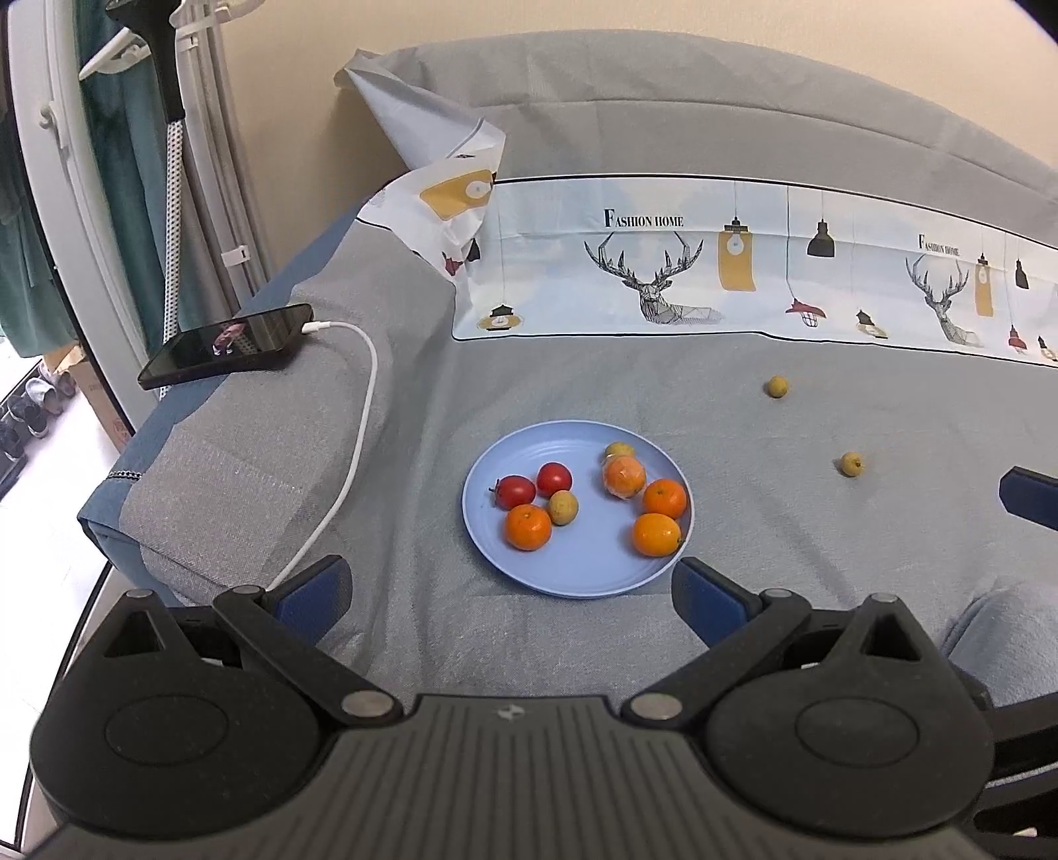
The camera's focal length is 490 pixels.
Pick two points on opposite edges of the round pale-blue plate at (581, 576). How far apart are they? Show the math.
True size ≈ 19.8 cm
Edges: (463, 509), (693, 509)
Size in the image = 693 - 463 = 230 px
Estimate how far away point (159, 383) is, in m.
0.324
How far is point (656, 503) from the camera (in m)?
0.399
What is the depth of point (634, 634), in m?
0.337
